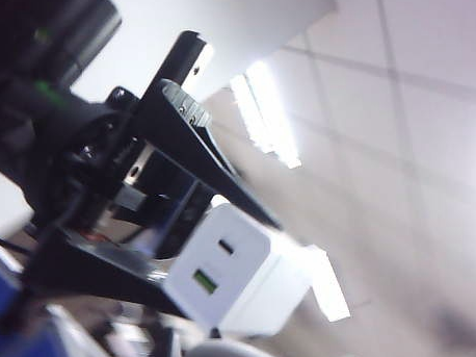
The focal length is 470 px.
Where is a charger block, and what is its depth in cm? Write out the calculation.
Position in the image: (249, 294)
Opposite edges: (204, 329), (272, 230)
Size in the image = sqrt((272 - 204)**2 + (329 - 230)**2) = 120 px
Actual size ~ 4.7 cm
Distance = focal length * actual size / size in the image = 470 * 4.7 / 120 = 18.4 cm
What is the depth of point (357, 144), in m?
2.54
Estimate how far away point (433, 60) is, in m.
1.80
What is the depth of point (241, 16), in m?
1.91
